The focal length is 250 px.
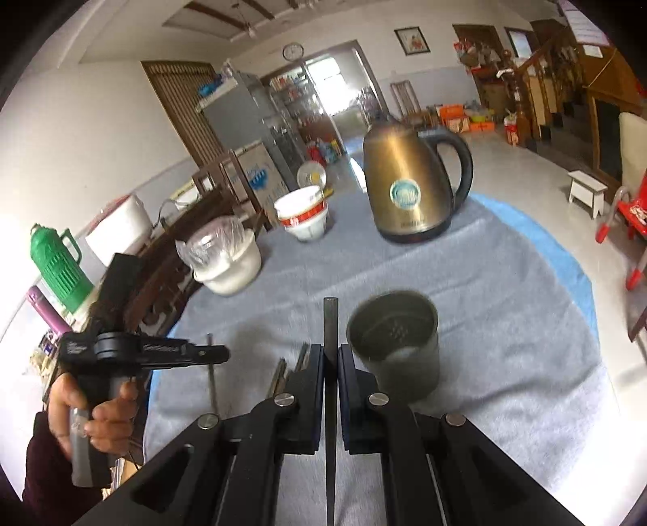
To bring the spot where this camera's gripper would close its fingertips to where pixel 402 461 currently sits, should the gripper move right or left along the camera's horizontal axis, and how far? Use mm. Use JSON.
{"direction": "right", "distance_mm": 20}

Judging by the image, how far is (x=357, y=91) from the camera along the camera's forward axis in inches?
134.02

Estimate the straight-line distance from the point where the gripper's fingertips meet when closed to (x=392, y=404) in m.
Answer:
0.056

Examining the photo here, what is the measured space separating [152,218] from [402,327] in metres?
2.045

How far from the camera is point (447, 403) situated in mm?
219

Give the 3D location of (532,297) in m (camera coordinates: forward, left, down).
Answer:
(0.247, -0.271, 0.015)

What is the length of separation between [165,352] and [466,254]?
1.375 ft

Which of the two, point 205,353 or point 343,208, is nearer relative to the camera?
point 205,353

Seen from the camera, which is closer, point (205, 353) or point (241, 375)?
point (205, 353)

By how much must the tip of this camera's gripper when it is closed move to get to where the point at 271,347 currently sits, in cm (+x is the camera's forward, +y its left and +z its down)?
(25.8, 9.1, 6.4)

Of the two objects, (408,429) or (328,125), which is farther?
(328,125)

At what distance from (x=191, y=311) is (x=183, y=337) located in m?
0.094

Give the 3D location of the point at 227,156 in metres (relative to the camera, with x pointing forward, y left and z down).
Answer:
(1.416, 0.675, -0.870)

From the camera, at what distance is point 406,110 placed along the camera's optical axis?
3.354 meters

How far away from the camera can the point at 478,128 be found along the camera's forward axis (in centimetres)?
275.8

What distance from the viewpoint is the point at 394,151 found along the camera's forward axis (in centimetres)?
35.0

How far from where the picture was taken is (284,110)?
3.235 metres

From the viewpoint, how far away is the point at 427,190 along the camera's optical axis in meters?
0.371

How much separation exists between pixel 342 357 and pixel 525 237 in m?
0.376

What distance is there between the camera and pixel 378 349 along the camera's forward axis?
0.844 ft

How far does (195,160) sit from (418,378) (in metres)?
2.776

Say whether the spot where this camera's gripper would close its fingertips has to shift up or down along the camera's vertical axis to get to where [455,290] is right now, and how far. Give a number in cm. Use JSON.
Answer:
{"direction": "up", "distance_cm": 3.0}

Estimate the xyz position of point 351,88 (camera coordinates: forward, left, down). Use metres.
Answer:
(3.377, -0.422, -3.497)

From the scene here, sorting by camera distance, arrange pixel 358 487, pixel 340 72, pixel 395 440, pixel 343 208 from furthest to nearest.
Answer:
pixel 340 72, pixel 343 208, pixel 358 487, pixel 395 440

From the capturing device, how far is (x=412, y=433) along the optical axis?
6.3cm

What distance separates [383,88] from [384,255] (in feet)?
14.408

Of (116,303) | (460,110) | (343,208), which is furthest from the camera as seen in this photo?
(460,110)
